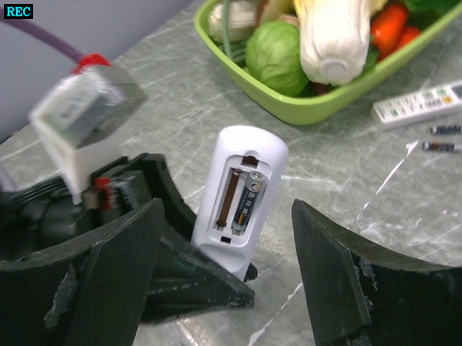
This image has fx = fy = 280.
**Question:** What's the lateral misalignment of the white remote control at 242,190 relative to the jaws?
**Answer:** Right 0.01 metres.

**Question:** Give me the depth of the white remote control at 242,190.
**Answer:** 0.18 metres.

